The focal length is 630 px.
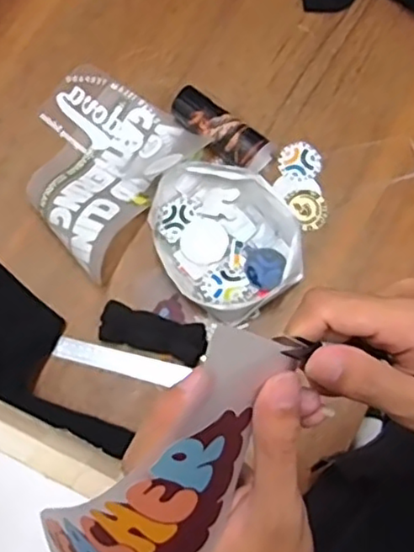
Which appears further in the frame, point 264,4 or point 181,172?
point 264,4

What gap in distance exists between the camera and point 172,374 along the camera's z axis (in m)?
0.764

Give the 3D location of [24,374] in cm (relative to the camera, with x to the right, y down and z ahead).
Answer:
(-20.6, 11.3, 71.9)

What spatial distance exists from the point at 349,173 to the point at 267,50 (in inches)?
8.21

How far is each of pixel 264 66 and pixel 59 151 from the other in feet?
0.977

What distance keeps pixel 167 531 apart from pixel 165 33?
78.2 cm

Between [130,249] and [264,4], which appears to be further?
[264,4]

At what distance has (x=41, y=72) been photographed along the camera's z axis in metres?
0.877

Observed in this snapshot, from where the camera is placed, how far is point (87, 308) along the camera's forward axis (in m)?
0.784

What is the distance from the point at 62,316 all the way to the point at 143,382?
0.129 m

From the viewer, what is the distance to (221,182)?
80.4 centimetres

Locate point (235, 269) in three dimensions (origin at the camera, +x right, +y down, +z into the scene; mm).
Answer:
(35, -7, 777)

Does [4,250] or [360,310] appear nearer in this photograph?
[360,310]

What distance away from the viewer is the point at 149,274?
0.800 metres

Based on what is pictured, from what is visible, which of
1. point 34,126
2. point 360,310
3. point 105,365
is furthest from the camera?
point 34,126

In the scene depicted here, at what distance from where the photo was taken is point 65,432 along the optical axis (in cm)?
61.9

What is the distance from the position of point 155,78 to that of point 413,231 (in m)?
0.399

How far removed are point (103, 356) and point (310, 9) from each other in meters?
0.552

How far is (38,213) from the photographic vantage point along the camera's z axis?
817 mm

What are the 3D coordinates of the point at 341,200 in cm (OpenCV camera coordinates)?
(17.4, -9.7, 81.9)

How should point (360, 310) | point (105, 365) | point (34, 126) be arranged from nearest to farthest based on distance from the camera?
point (360, 310), point (105, 365), point (34, 126)

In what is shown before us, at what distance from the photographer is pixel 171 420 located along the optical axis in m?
0.223

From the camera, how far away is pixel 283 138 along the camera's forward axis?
0.846 meters
